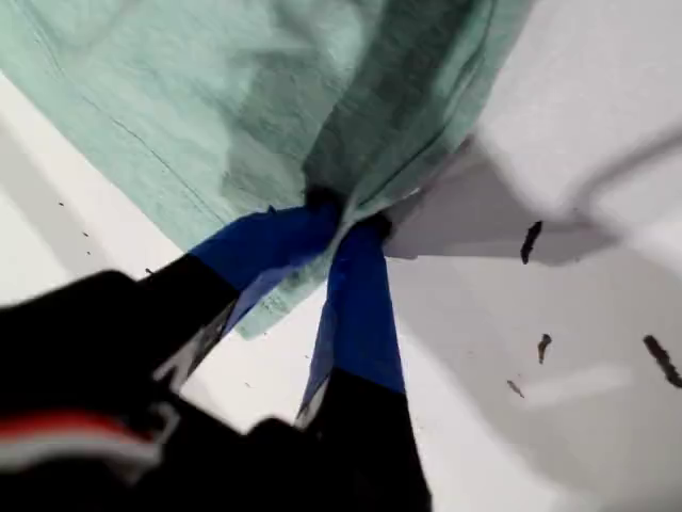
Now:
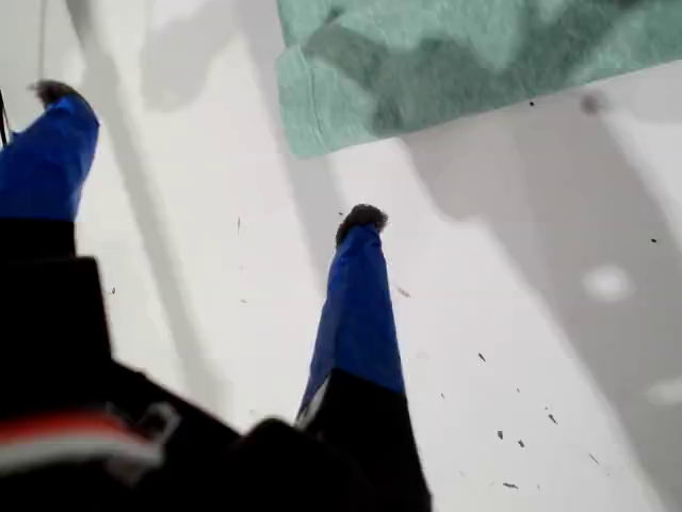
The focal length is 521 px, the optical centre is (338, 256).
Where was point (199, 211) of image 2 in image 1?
out of view
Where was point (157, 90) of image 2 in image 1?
out of view
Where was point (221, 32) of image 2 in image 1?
out of view
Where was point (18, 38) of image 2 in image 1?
out of view
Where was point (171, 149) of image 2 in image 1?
out of view
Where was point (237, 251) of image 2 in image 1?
out of view
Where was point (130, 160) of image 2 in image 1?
out of view
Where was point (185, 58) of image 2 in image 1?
out of view
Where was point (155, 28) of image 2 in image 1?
out of view
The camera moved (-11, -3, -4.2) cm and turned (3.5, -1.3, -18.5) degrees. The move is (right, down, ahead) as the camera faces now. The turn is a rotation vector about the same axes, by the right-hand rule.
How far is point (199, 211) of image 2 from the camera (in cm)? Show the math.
In image 1: out of view, so can't triangulate
Depth by eye ≈ 29.6 cm
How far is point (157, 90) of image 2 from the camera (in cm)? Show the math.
In image 1: out of view, so can't triangulate
Depth by eye ≈ 28.2 cm
